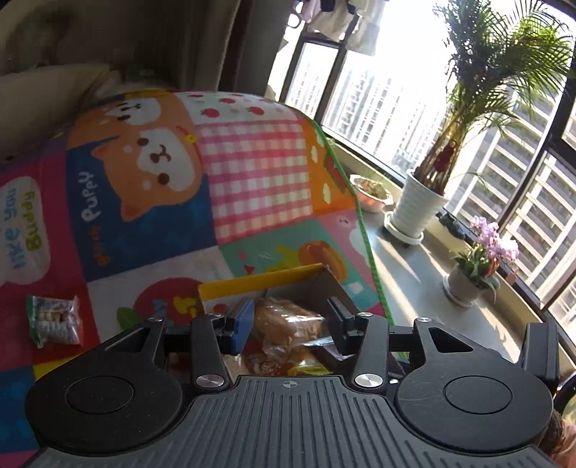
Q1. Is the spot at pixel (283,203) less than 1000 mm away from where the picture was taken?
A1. yes

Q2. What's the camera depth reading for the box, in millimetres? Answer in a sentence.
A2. The box lies at roughly 284 mm from the camera.

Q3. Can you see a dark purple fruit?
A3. no

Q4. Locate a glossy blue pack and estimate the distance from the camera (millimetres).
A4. I can't answer that: there isn't a glossy blue pack in the photo.

